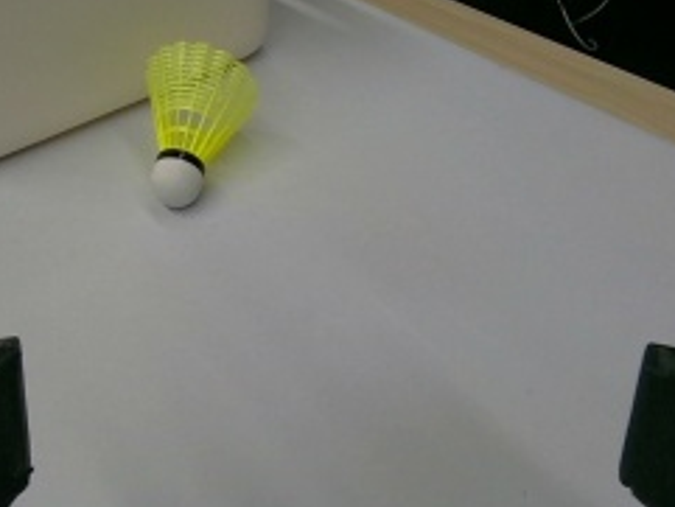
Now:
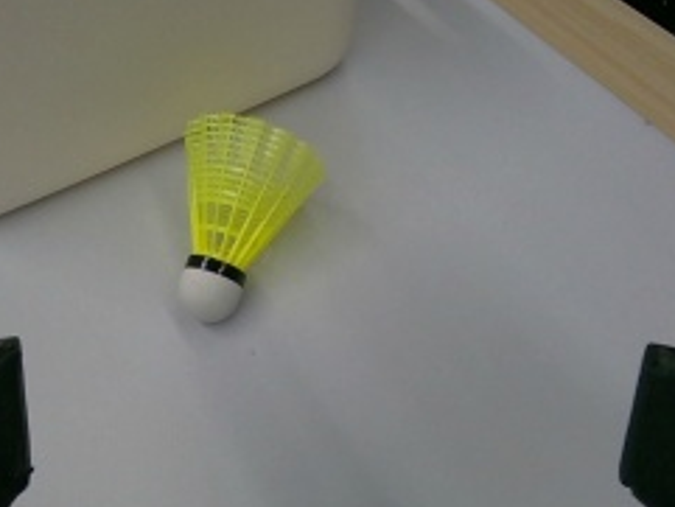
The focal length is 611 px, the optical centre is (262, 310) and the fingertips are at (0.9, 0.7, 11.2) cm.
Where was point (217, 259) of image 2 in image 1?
[181, 149]
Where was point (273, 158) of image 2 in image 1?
[217, 72]
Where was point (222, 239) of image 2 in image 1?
[183, 136]
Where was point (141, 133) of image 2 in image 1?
[111, 87]
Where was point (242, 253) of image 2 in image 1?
[200, 147]
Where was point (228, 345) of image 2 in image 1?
[196, 225]
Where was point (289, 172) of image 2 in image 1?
[231, 85]
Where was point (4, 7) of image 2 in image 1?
out of view
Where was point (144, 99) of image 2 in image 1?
[111, 54]
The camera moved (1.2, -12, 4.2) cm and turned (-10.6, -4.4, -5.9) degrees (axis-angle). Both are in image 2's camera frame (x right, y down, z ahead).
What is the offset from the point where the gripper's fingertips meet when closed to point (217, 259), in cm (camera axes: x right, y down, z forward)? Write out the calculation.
In image 1: (181, 149)
Lens distortion: small
With the camera's turn undone = (181, 149) rotated by (10.6, 4.4, 5.9) degrees = (248, 16)
Disparity in y = 16 - 259 = -243 px
Pixels from centre = 16 - 310 = -294 px
Depth = (focal length · move down - pixels from centre · move ahead) / disparity = (611 · (-12) - (-294) · 4.2) / (-243) = (-7332 - (-1234.8)) / (-243) = -6097.2 / (-243) = 25.1 cm
Right of the camera = (x - centre x) · depth / focal length = (217 - 262) · 25.1 / 611 = -1.8 cm
Down from the camera = (y - centre y) · depth / focal length = (259 - 310) · 25.1 / 611 = -2.1 cm
Offset = (right, down, depth) - fingertips = (-1.8, -2.1, 25.1) - (0.9, 0.7, 11.2) = (-2.7, -2.8, 13.9) cm
Is that point where the fingertips would close? no
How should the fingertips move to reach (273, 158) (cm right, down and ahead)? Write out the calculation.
In image 1: (217, 72)
Lens distortion: small
With the camera's turn undone = (217, 72) rotated by (10.6, 4.4, 5.9) degrees = (295, -71)
Disparity in y = -71 - 158 = -229 px
Pixels from centre = -71 - 310 = -381 px
Depth = (focal length · move down - pixels from centre · move ahead) / disparity = (611 · (-12) - (-381) · 4.2) / (-229) = (-7332 - (-1600.2)) / (-229) = -5731.8 / (-229) = 25.0 cm
Right of the camera = (x - centre x) · depth / focal length = (273 - 262) · 25.0 / 611 = 0.5 cm
Down from the camera = (y - centre y) · depth / focal length = (158 - 310) · 25.0 / 611 = -6.2 cm
Offset = (right, down, depth) - fingertips = (0.5, -6.2, 25.0) - (0.9, 0.7, 11.2) = (-0.4, -6.9, 13.8) cm
Is that point where the fingertips would close? no
